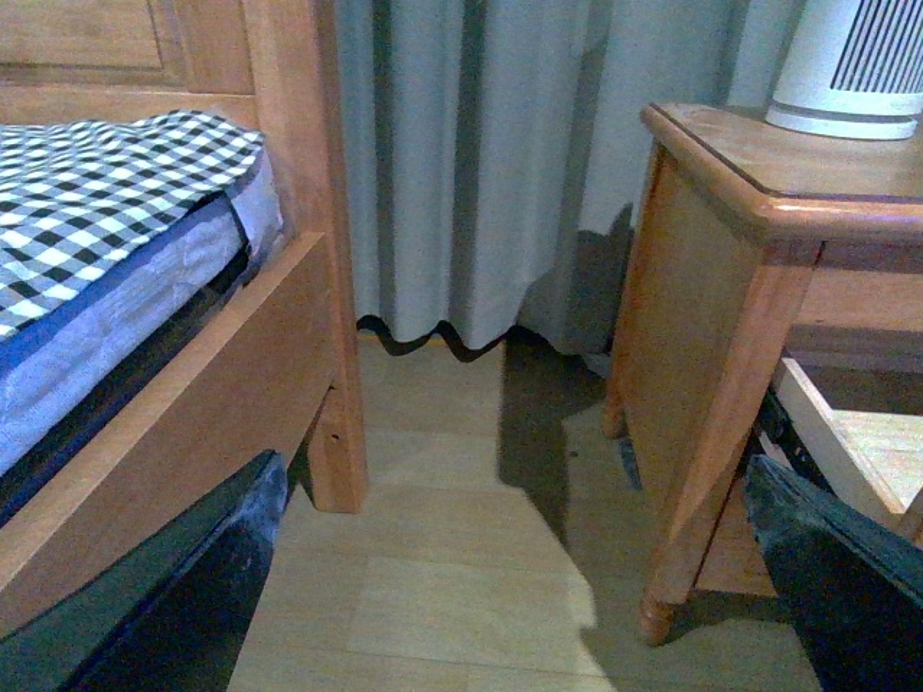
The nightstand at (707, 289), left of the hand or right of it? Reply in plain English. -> For alignment with the nightstand at (707, 289), the direction of travel is right.
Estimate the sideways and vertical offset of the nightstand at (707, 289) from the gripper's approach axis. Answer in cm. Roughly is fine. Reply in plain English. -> To center the nightstand at (707, 289) on the tool axis, the gripper moves 19cm to the right and 12cm down.
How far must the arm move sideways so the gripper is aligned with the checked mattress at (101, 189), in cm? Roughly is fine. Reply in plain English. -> The off-center distance of the checked mattress at (101, 189) from the gripper centerline is 22cm to the left.
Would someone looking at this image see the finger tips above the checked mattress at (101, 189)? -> No.
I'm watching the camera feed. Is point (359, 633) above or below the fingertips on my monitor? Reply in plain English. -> In the image, point (359, 633) is below the fingertips.
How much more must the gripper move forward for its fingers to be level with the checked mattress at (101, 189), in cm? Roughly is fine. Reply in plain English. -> The gripper's remaining advance to be level with the checked mattress at (101, 189) is 26cm.
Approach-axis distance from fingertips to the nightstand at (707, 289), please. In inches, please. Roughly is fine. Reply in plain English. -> Ignoring sideways offset, the nightstand at (707, 289) is ahead of the fingertips along the gripper's axis by 14in.
